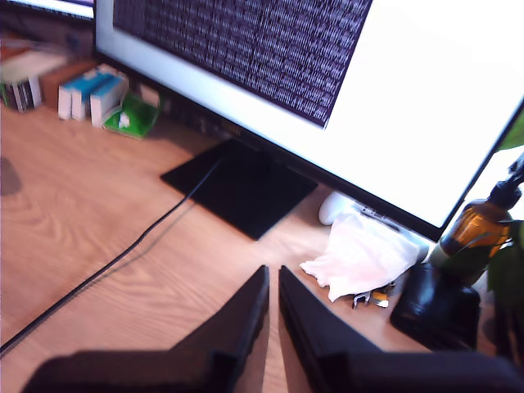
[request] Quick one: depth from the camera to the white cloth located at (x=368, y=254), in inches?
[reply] Around 17.8 in.
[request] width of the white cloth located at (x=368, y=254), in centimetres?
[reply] Around 8.7 cm.
